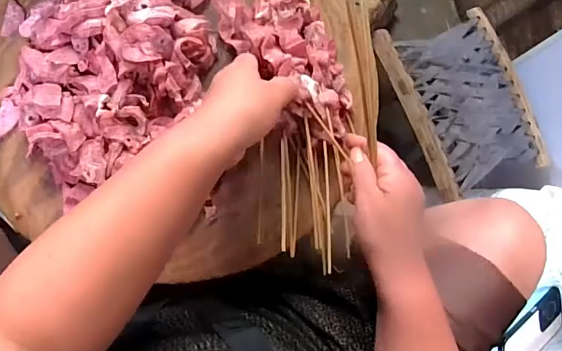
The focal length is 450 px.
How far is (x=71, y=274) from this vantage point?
23.1 centimetres

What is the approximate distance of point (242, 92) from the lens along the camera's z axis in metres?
0.336

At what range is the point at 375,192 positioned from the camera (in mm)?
375

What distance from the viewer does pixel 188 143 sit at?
299mm

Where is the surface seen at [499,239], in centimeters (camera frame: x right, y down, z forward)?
(21.1, 5.2, 38.8)

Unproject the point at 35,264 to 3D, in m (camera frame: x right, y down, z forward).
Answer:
(-0.143, 0.050, 0.230)

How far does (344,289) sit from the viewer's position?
455 mm

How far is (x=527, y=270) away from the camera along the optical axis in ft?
1.236

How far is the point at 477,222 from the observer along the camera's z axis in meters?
0.405

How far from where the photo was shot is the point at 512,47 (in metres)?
0.850

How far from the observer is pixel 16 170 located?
42.9cm

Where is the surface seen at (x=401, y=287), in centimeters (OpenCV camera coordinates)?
(10.2, 8.8, 35.3)
